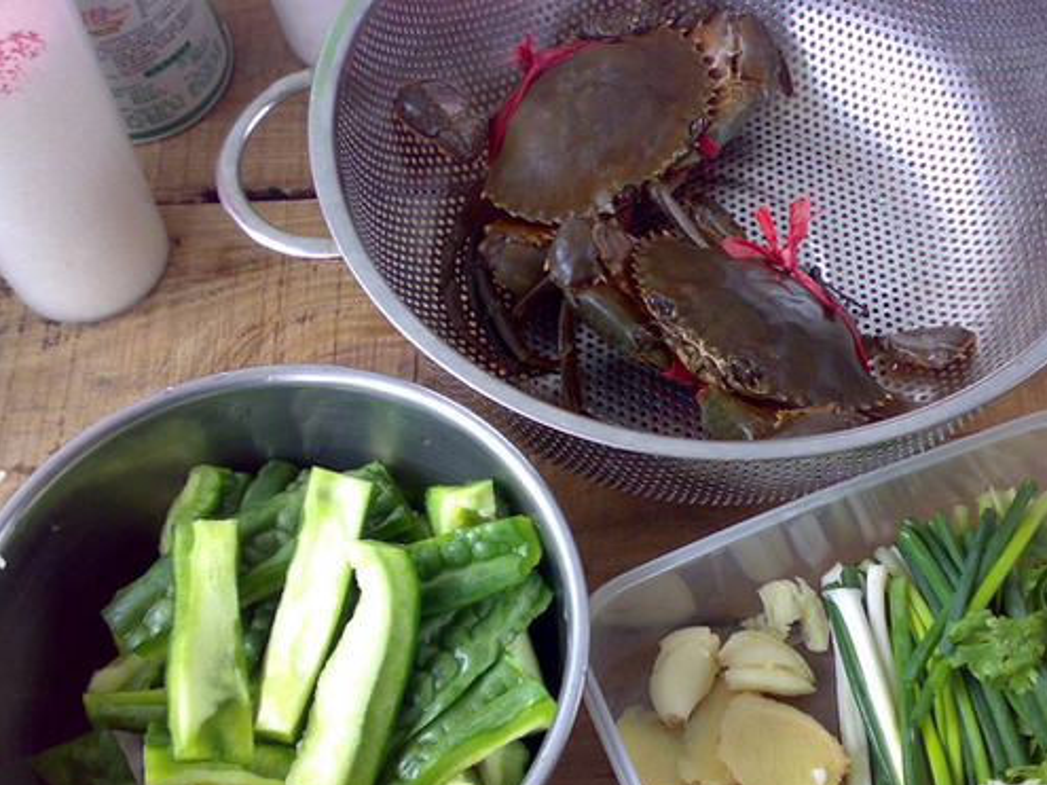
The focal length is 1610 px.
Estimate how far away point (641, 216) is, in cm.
62.4
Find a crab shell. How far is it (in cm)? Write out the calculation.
Pixel: (751, 329)
Edges: (635, 261), (880, 405)
Size in pixels = √((880 - 635)² + (405 - 261)²) = 284 px
True size ≈ 9.8 cm
Distance from the camera = focal length · true size / size in pixels = 1610 · 9.8 / 284 = 55.6 cm
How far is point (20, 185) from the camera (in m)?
0.558
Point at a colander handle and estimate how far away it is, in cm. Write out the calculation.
Pixel: (235, 176)
Edges: (254, 100), (273, 250)
Size in pixels = √((273 - 254)² + (250 - 100)²) = 151 px
True size ≈ 5.0 cm
Distance from the camera = focal length · true size / size in pixels = 1610 · 5.0 / 151 = 53.3 cm
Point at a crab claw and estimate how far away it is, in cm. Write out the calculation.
Pixel: (766, 417)
Edges: (699, 411), (866, 422)
Size in pixels = √((866 - 699)² + (422 - 411)²) = 167 px
True size ≈ 5.7 cm
Distance from the camera = focal length · true size / size in pixels = 1610 · 5.7 / 167 = 55.0 cm
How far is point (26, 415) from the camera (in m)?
0.602
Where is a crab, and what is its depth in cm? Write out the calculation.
Pixel: (751, 324)
Edges: (561, 235), (904, 405)
Size in pixels = √((904 - 561)² + (405 - 235)²) = 383 px
True size ≈ 13.2 cm
Distance from the camera = focal length · true size / size in pixels = 1610 · 13.2 / 383 = 55.5 cm
